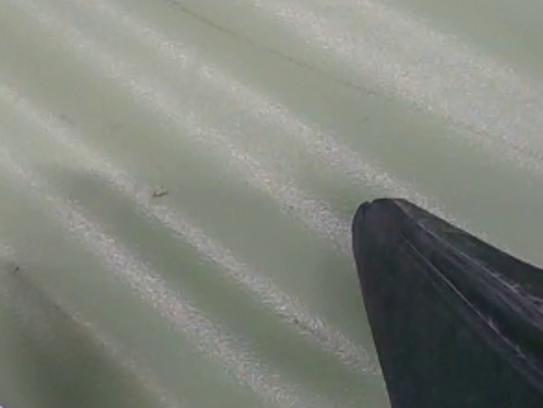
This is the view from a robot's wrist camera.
the surface at (117, 280) z-depth - 16.2cm
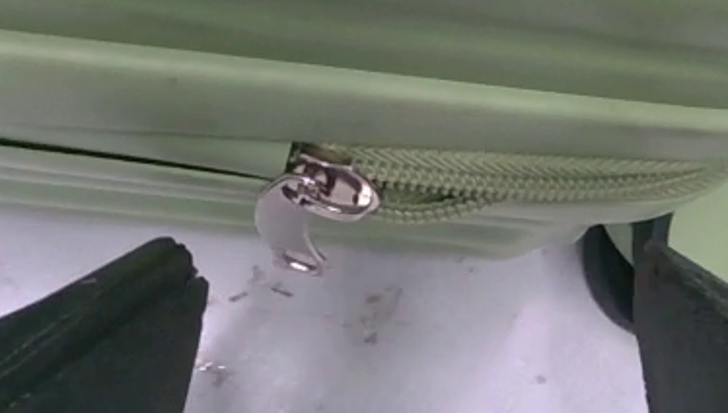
the surface at (725, 221) z-depth - 22.4cm
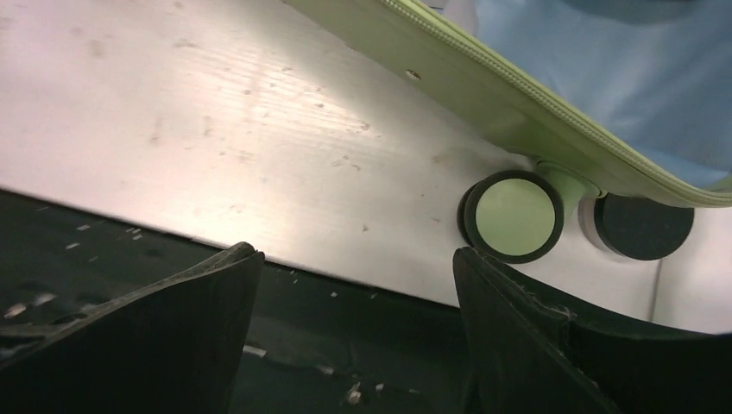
the surface at (656, 136) z-depth - 23.3cm
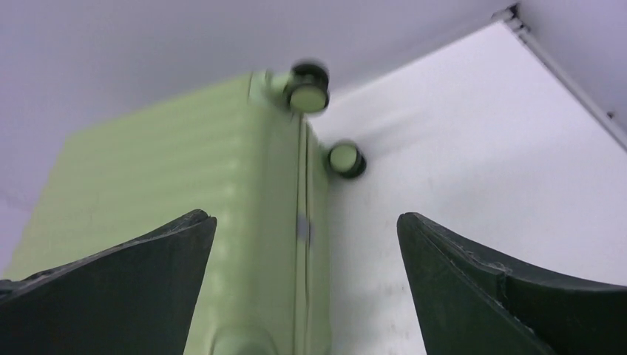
the surface at (96, 217) z-depth - 37.9cm
